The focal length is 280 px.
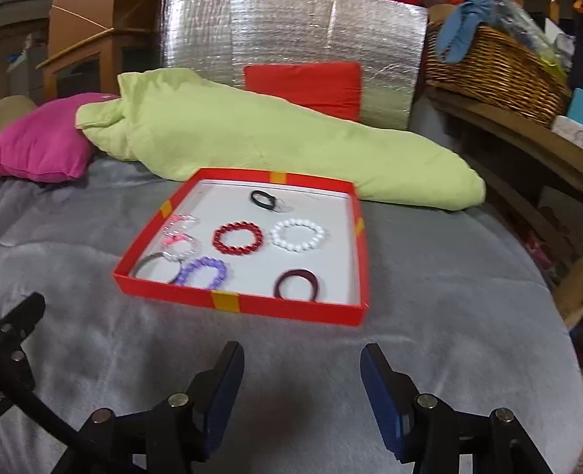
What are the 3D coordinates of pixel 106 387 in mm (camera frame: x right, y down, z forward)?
(-165, 123, 173)

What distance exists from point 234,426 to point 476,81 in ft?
2.671

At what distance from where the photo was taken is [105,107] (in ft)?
1.489

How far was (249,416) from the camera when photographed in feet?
0.564

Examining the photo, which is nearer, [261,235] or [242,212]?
[261,235]

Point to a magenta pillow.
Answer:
(35, 151)

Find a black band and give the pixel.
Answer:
[263,199]

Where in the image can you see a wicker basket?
(492, 68)

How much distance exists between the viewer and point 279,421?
0.170 m

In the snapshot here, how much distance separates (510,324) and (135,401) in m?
0.418

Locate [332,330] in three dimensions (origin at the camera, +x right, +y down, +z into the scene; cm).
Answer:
(3.8, 8.5, 24.1)

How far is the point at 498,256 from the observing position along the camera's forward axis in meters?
0.367

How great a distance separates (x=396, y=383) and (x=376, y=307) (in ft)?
0.646

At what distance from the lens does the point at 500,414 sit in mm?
53

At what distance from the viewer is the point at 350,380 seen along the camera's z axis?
199 millimetres

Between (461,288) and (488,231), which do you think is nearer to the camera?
(461,288)

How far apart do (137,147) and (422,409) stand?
0.547 meters

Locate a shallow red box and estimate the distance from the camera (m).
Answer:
(251,305), 0.241 m

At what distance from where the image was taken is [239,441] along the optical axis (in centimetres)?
15.5

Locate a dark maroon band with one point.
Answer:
[295,284]

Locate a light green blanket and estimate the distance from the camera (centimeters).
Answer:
(278,149), 45.6 centimeters

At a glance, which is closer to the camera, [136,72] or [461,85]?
[136,72]

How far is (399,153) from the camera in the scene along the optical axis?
0.445m
